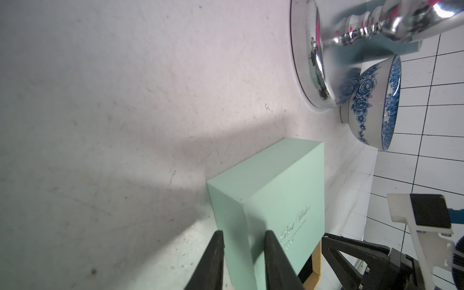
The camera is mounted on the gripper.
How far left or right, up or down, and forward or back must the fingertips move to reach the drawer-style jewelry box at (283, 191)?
Right by 0.03 m, up by 0.02 m, forward by 0.01 m
